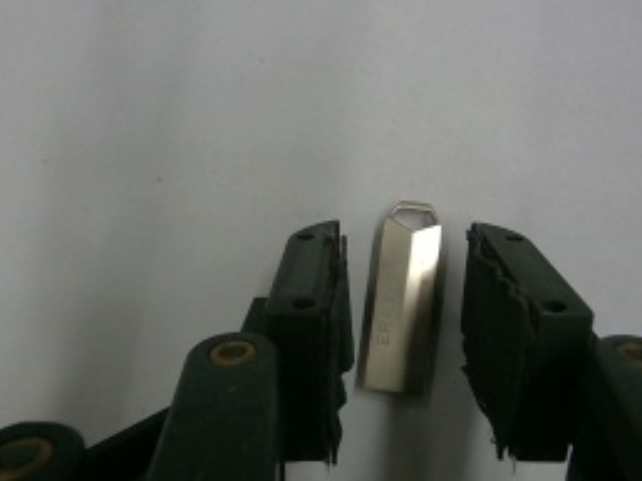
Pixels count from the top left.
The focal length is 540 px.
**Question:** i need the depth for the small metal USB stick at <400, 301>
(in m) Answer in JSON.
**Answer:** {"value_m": 0.109}

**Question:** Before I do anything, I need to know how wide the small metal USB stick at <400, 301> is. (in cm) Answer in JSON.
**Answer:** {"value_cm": 1.4}

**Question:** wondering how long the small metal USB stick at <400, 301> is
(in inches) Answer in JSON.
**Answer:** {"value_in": 1.5}

